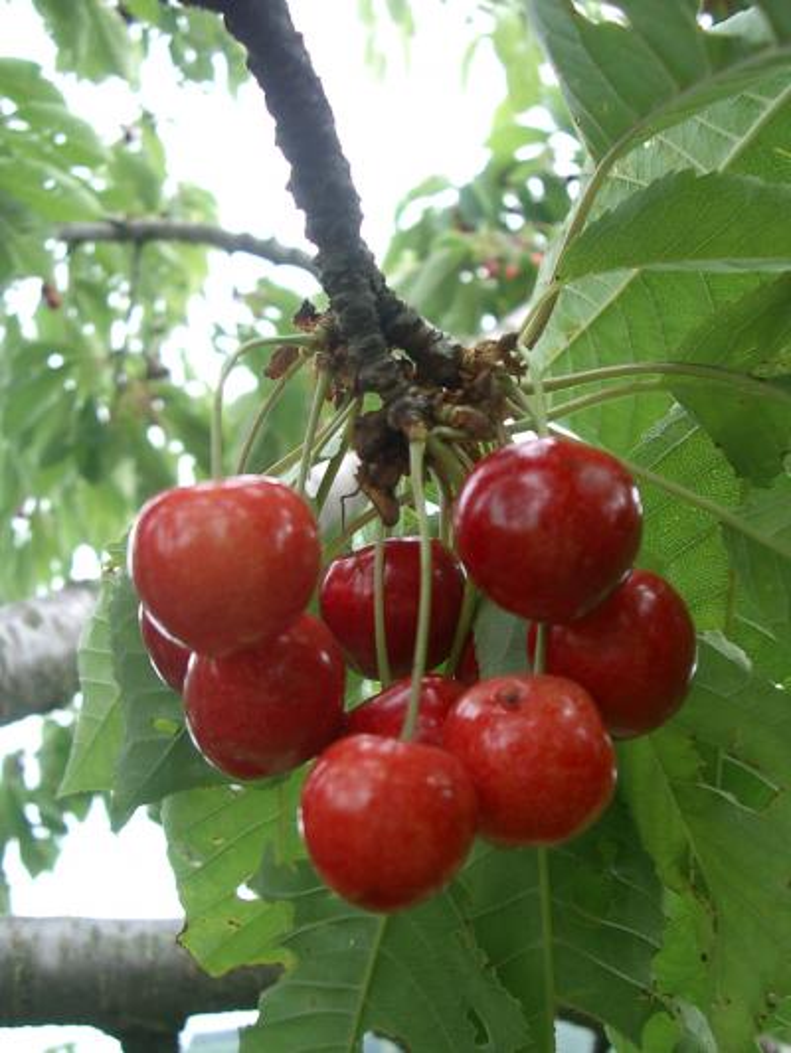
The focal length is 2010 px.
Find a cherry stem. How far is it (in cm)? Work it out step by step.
Pixel: (422, 585)
Edge pixels: (406, 739), (422, 435)
Size in the image = sqrt((422 - 406)^2 + (739 - 435)^2) = 304 px
Physical size: about 3.9 cm
Distance = focal length * physical size / size in the image = 2010 * 3.9 / 304 = 25.8 cm
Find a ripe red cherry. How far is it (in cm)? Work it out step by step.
Pixel: (548, 528)
Edge pixels: (459, 554), (639, 500)
Size in the image = sqrt((639 - 459)^2 + (554 - 500)^2) = 188 px
Physical size: about 2.4 cm
Distance = focal length * physical size / size in the image = 2010 * 2.4 / 188 = 25.7 cm
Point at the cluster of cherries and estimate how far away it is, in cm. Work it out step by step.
Pixel: (463, 720)
Edge pixels: (151, 652), (693, 668)
Size in the image = sqrt((693 - 151)^2 + (668 - 652)^2) = 542 px
Physical size: about 6.8 cm
Distance = focal length * physical size / size in the image = 2010 * 6.8 / 542 = 25.2 cm
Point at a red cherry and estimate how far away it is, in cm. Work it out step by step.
Pixel: (224, 562)
Edge pixels: (135, 581), (317, 540)
Size in the image = sqrt((317 - 135)^2 + (581 - 540)^2) = 187 px
Physical size: about 2.3 cm
Distance = focal length * physical size / size in the image = 2010 * 2.3 / 187 = 24.7 cm
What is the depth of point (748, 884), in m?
0.297
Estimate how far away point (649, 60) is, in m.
0.267
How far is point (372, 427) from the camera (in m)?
0.286
